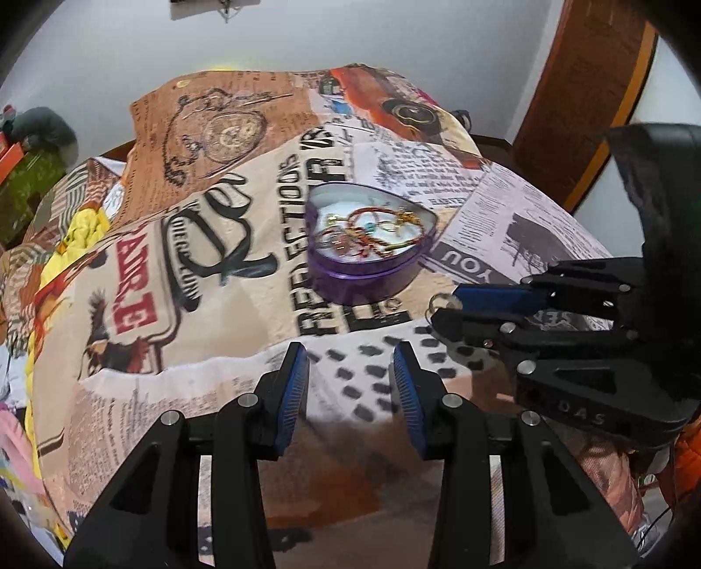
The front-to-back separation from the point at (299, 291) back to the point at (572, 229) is 7.7 centimeters.
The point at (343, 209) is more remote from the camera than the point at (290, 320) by 4.6 centimeters.
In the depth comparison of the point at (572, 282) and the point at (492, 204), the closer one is the point at (572, 282).
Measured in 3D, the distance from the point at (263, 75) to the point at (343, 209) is 65.1 centimeters.
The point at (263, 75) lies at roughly 54.0 centimeters from the camera.
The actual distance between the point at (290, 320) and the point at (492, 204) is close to 24.7 centimeters.
